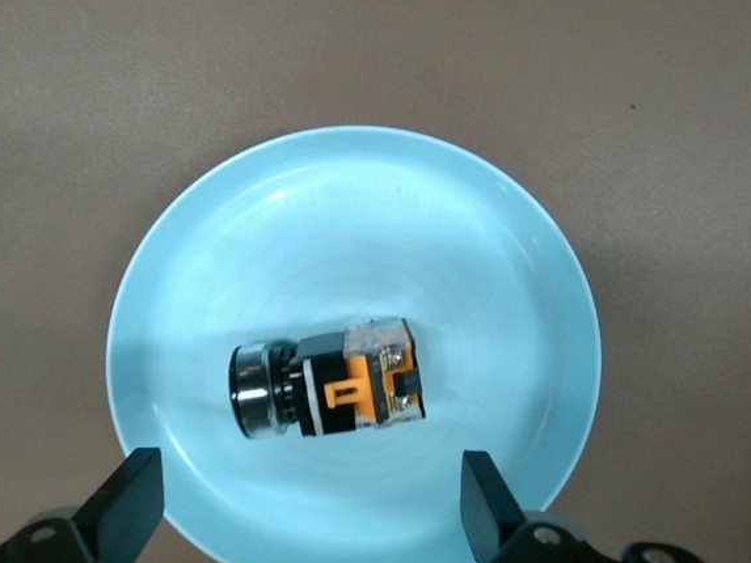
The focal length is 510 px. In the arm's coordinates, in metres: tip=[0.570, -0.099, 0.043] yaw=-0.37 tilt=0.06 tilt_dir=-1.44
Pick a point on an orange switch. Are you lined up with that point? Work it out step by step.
Orange switch: pixel (329, 386)
Going straight down, the gripper lands at: (315, 417)
Gap right in the image ≈ 0.006 m
Gap up in the image ≈ 0.026 m
Image right, in the arm's axes = (cos(yaw), sin(yaw)) = (cos(-0.37), sin(-0.37)) = (0.932, -0.362)
Image up, in the arm's axes = (-sin(yaw), cos(yaw)) = (0.362, 0.932)
Move = gap right × image right + gap up × image up = 0.006 × (0.932, -0.362) + 0.026 × (0.362, 0.932) = (0.015, 0.022) m
Goal = tip + move = (0.570, -0.099) + (0.015, 0.022) = (0.585, -0.077) m
Distance to move = √(0.015² + 0.022²) = 0.027 m
Lined up (within 0.02 m)? 0.027 ≥ 0.02, so no
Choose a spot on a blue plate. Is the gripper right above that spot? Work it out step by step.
Blue plate: pixel (353, 203)
Going straight down, the gripper lands at: (315, 417)
Gap right in the image ≈ 0.016 m
Gap up in the image ≈ 0.088 m
Image right, in the arm's axes = (cos(yaw), sin(yaw)) = (cos(-0.37), sin(-0.37)) = (0.932, -0.362)
Image up, in the arm's axes = (-sin(yaw), cos(yaw)) = (0.362, 0.932)
Move = gap right × image right + gap up × image up = 0.016 × (0.932, -0.362) + 0.088 × (0.362, 0.932) = (0.047, 0.076) m
Goal = tip + move = (0.570, -0.099) + (0.047, 0.076) = (0.617, -0.023) m
Distance to move = √(0.047² + 0.076²) = 0.089 m
Lined up (within 0.02 m)? 0.089 ≥ 0.02, so no
